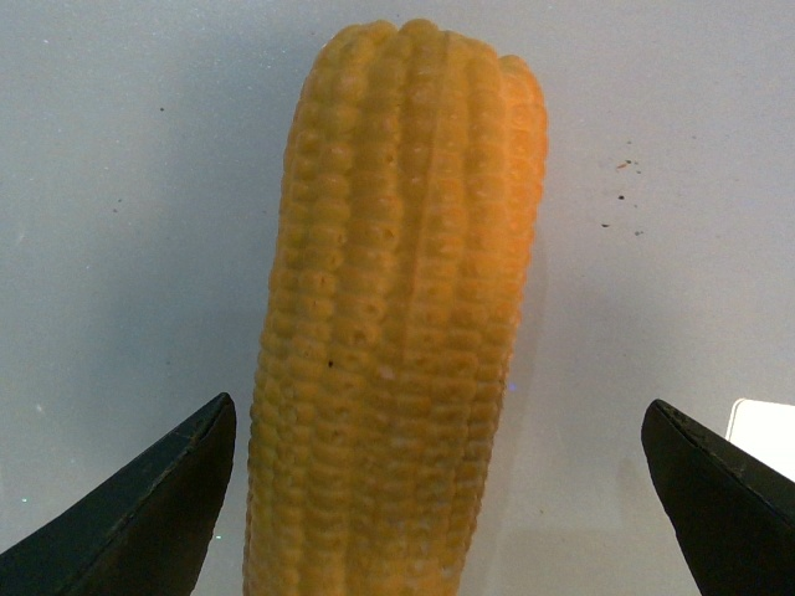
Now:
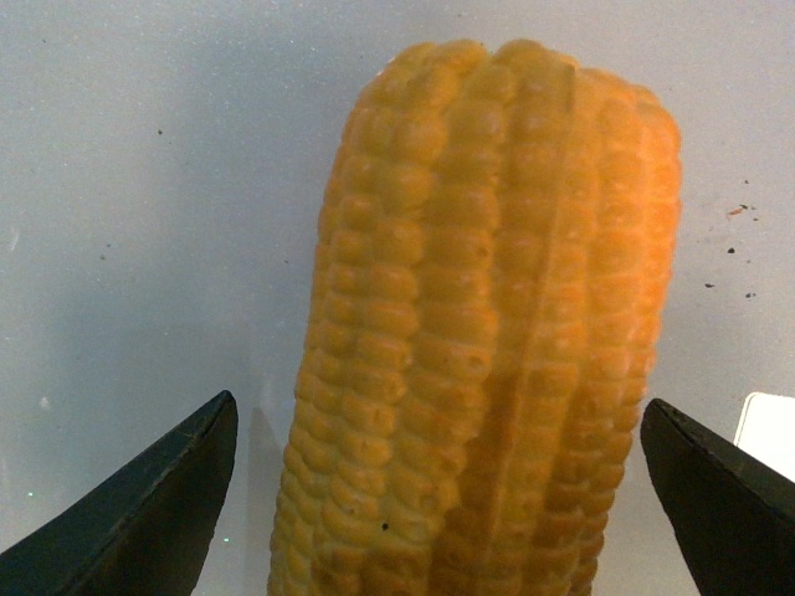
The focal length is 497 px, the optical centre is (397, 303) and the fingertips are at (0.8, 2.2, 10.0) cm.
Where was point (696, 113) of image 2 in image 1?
[582, 89]
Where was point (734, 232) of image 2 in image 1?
[622, 183]
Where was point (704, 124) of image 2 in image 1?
[591, 98]
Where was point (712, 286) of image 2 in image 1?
[608, 225]
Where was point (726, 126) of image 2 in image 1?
[608, 97]
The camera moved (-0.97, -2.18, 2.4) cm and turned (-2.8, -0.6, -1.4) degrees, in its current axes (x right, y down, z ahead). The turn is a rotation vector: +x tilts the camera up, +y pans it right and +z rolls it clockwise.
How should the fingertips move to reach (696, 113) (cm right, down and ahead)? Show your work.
In image 1: (582, 89)
Lens distortion: small
Corrected for the turn = (582, 89) rotated by (2.8, 0.6, 1.4) degrees = (598, 63)
Parallax in x = 598 - 696 = -98 px
Pixels from centre = 598 - 397 = 201 px
Depth = (focal length · move right - pixels from centre · move ahead) / parallax = (497 · (-0.97) - 201 · 2.4) / (-98) = (-482.09 - 482.4) / (-98) = -964.49 / (-98) = 9.8 cm
Right of the camera = (x - centre x) · depth / focal length = (696 - 397) · 9.8 / 497 = 5.9 cm
Down from the camera = (y - centre y) · depth / focal length = (113 - 303) · 9.8 / 497 = -3.7 cm
From the fingertips = (right, down, depth) - fingertips = (5.9, -3.7, 9.8) - (0.8, 2.2, 10.0) = (5.1, -5.9, -0.2) cm
Between the fingers? no
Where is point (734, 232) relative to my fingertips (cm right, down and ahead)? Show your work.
In image 1: (622, 183)
Lens distortion: small
Corrected for the turn = (622, 183) rotated by (2.8, 0.6, 1.4) degrees = (634, 162)
Parallax in x = 634 - 734 = -100 px
Pixels from centre = 634 - 397 = 237 px
Depth = (focal length · move right - pixels from centre · move ahead) / parallax = (497 · (-0.97) - 237 · 2.4) / (-100) = (-482.09 - 568.8) / (-100) = -1050.89 / (-100) = 10.5 cm
Right of the camera = (x - centre x) · depth / focal length = (734 - 397) · 10.5 / 497 = 7.1 cm
Down from the camera = (y - centre y) · depth / focal length = (232 - 303) · 10.5 / 497 = -1.5 cm
From the fingertips = (right, down, depth) - fingertips = (7.1, -1.5, 10.5) - (0.8, 2.2, 10.0) = (6.3, -3.7, 0.5) cm
Between the fingers? no
